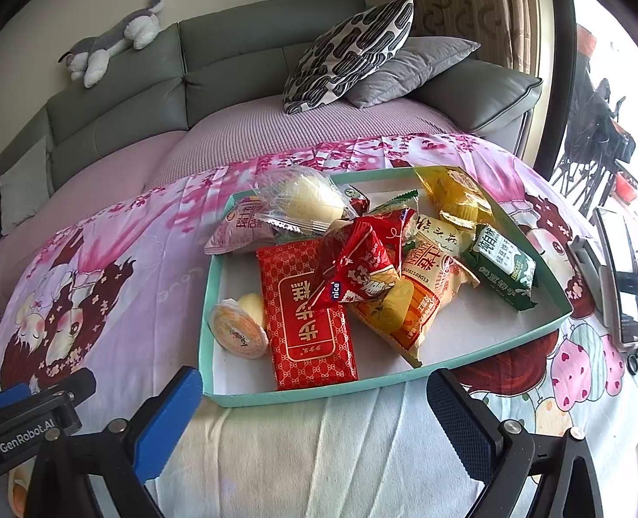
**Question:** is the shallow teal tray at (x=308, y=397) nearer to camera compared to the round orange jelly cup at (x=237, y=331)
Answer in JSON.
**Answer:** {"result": true}

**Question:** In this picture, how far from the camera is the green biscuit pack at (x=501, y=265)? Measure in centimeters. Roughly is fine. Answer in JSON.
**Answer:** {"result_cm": 18}

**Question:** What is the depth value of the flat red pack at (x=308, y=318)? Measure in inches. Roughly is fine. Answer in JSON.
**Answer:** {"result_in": 7}

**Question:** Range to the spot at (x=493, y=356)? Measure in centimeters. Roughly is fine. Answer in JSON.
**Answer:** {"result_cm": 16}

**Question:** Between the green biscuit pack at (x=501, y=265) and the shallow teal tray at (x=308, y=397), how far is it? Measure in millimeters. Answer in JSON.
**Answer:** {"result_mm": 178}

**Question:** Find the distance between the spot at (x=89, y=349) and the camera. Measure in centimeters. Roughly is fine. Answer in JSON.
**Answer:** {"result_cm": 20}

